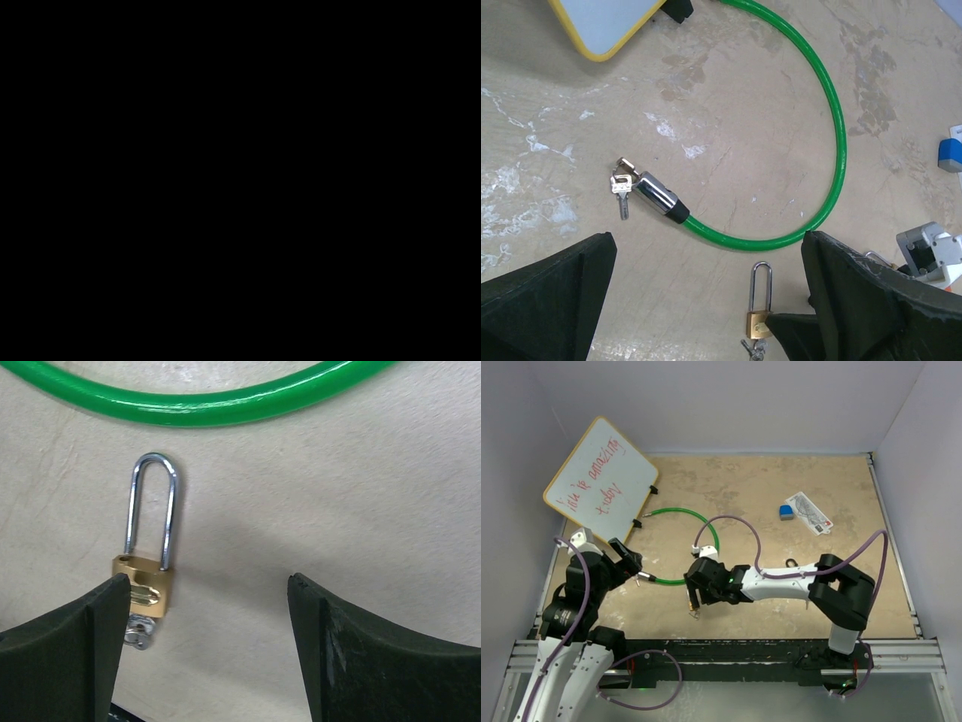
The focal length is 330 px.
Does the key located at [139, 633] lie on the left-hand or right-hand side of the gripper?
left
I want to know how far the brass padlock located at [147, 586] is from the camera. Measure in centimetres.
16.2 cm
How far do the fingertips need to slide left or right to match up with the brass padlock located at [147, 586] in centimetres?
left: 3.1 cm
